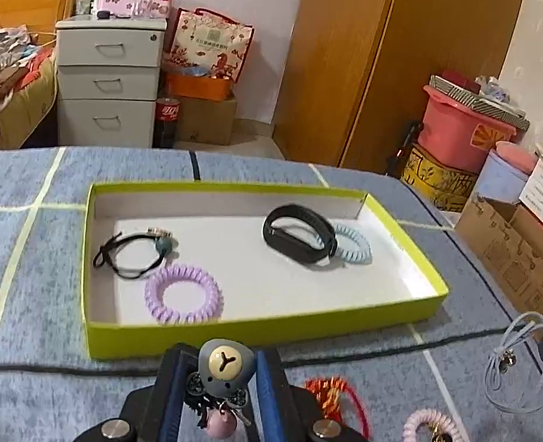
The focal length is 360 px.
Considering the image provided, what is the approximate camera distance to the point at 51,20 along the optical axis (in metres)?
1.221

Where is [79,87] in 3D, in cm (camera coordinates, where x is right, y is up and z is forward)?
(-67.7, 51.3, 114.0)

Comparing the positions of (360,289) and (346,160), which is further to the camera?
(346,160)

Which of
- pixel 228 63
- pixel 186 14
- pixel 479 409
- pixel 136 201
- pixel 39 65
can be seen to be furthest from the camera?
pixel 228 63

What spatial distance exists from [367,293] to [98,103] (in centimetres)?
126.5

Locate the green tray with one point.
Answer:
(260, 326)

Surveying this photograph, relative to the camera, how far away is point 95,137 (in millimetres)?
1284

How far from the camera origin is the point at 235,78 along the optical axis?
1.599 meters

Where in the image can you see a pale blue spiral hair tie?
[355,246]

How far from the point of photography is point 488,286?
1.203ft

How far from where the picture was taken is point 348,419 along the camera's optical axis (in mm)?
193

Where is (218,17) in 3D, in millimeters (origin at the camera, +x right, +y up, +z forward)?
(-203, 927, 1451)

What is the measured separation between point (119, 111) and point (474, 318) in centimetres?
132.4

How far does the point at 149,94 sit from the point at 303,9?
0.855 metres

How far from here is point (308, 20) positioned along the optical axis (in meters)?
1.467

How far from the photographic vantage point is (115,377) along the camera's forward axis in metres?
0.177

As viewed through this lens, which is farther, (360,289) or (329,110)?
(329,110)

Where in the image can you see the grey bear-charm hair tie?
[226,370]

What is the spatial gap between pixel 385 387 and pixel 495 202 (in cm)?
74.4

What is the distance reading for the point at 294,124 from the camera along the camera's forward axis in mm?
1616
